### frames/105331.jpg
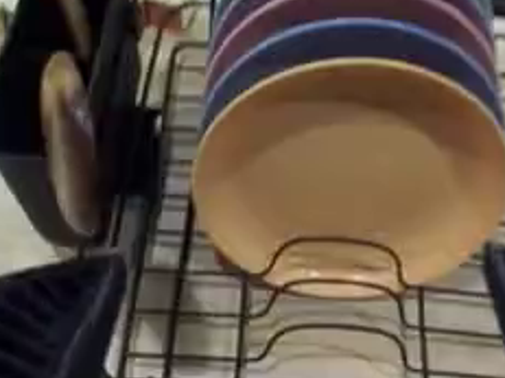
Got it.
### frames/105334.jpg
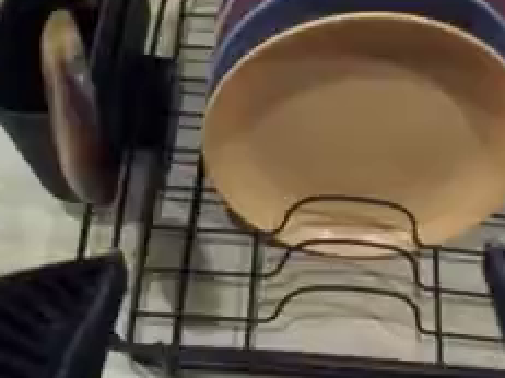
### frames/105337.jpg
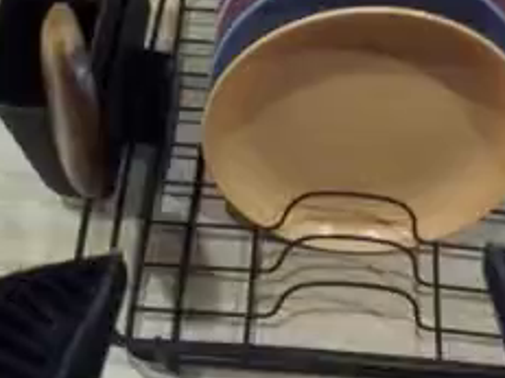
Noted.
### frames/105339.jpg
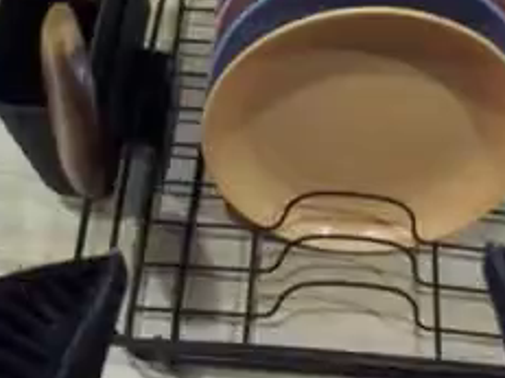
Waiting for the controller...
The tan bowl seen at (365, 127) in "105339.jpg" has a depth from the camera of 43.6 centimetres.
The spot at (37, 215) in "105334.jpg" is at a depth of 49.9 centimetres.
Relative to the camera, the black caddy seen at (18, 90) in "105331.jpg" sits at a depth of 44.7 centimetres.
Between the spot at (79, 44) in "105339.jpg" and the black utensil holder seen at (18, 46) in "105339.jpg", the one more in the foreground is the spot at (79, 44) in "105339.jpg".
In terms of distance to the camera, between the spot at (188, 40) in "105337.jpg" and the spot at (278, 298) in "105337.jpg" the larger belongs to the spot at (188, 40) in "105337.jpg".
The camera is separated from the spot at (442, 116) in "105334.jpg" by 42.6 centimetres.
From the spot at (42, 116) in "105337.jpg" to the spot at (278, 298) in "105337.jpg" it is 17.7 centimetres.
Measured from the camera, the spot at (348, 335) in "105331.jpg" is 49.4 centimetres away.
